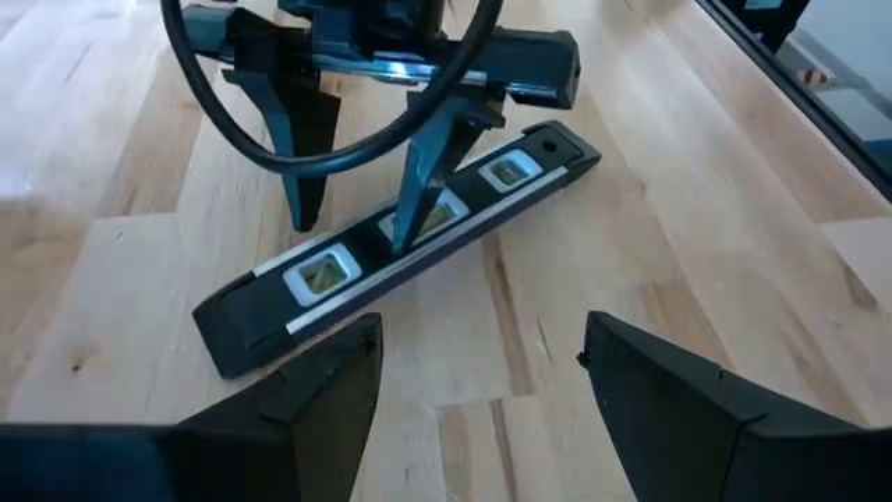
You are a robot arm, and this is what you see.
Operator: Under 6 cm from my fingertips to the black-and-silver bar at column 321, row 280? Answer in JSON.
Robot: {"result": false}
